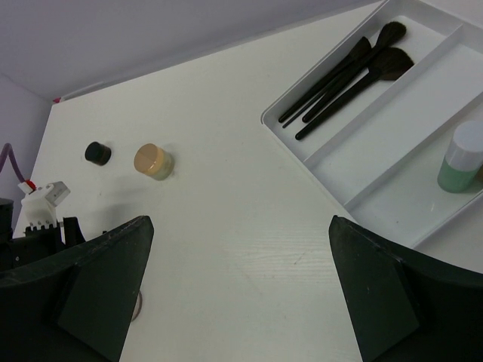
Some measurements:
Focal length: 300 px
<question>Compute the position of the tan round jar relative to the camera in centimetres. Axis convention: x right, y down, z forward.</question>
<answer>(-14.6, -3.1, 51.1)</answer>
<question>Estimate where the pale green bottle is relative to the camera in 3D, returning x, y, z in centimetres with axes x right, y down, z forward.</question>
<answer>(20.6, -1.1, 27.3)</answer>
